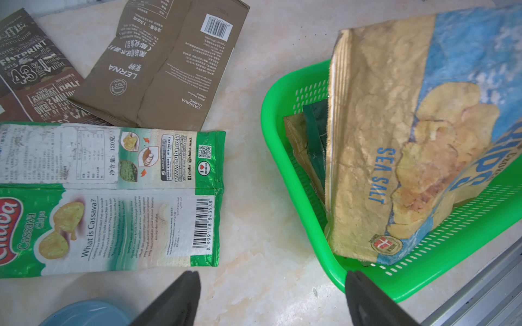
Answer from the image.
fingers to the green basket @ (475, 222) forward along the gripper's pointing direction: 10.9 centimetres
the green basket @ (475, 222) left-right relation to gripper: Right
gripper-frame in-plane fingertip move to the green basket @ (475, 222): 25.5 centimetres right and 6.3 centimetres down
